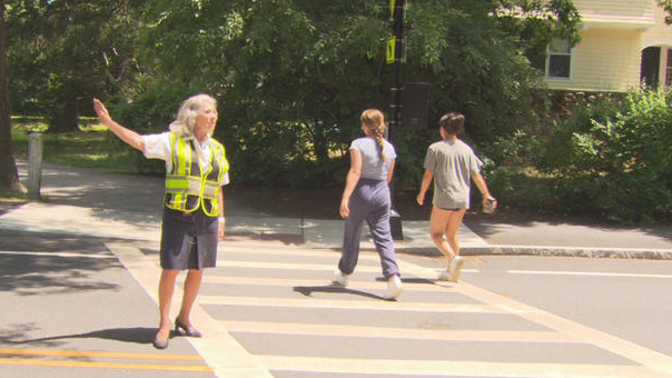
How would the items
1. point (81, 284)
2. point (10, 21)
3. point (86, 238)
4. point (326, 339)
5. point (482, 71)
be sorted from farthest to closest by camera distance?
point (10, 21) → point (482, 71) → point (86, 238) → point (81, 284) → point (326, 339)

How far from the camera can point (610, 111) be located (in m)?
12.6

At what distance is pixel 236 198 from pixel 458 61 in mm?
5538

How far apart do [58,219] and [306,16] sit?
509 cm

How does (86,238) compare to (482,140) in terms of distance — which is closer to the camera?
(86,238)

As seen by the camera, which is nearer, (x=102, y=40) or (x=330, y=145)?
(x=330, y=145)

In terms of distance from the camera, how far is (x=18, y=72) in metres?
28.1

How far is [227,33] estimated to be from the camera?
421 inches

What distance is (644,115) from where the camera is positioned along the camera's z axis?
12120 mm

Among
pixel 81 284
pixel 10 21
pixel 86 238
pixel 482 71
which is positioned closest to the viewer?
pixel 81 284

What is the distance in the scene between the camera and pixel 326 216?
12862 millimetres

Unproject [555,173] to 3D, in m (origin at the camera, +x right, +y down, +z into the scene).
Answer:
(4.16, -0.28, 13.21)

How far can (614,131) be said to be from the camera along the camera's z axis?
40.5 feet

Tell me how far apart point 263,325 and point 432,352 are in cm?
150

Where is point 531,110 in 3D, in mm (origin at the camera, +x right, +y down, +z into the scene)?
(3762, -1511, 13432)

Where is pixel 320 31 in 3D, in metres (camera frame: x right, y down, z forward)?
(-0.24, -2.52, 11.17)

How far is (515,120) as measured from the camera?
1347 centimetres

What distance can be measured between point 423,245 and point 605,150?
14.1 feet

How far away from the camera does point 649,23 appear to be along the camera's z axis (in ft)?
73.9

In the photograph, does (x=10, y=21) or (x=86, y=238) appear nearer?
(x=86, y=238)

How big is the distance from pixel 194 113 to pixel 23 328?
7.55 feet

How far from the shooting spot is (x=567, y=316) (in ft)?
22.2

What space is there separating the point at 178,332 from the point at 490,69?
8479 millimetres
